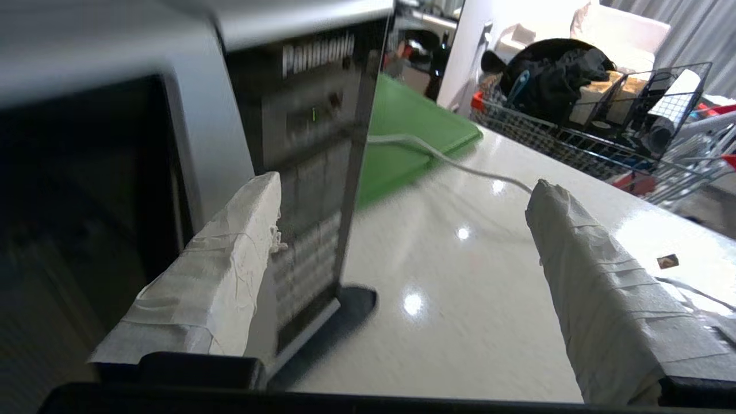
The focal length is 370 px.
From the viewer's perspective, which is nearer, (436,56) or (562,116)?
(562,116)

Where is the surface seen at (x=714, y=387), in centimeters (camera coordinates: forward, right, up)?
(6.3, 5.9, -3.1)

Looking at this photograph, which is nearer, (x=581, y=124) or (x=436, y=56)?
(x=581, y=124)

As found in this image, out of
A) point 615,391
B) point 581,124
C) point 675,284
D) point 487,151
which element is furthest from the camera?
point 581,124

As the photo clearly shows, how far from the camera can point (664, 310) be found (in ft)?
0.253

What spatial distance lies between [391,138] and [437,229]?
17.2 centimetres

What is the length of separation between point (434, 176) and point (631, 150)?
2.442 feet

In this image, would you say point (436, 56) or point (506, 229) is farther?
point (436, 56)

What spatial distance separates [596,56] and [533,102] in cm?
27.6

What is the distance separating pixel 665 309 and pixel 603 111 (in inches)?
46.81

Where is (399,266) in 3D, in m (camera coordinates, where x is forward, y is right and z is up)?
(0.424, 0.034, -0.066)

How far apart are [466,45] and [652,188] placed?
940 millimetres

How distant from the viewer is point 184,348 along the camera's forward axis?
2.62 inches

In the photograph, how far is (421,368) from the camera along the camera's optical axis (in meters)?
0.338

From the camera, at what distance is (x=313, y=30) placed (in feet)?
0.482

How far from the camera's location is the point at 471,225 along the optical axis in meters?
0.496

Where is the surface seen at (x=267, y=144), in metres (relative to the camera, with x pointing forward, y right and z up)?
(0.160, -0.044, 0.028)

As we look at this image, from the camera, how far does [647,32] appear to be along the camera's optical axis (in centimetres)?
378.4

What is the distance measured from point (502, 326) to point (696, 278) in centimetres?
32.7

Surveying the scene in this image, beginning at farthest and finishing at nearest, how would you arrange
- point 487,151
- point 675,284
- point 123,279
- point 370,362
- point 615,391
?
point 487,151
point 675,284
point 370,362
point 123,279
point 615,391

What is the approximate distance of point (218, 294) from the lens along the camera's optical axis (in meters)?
0.078

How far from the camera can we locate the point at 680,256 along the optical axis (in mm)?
526

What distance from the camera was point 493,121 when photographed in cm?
118.6
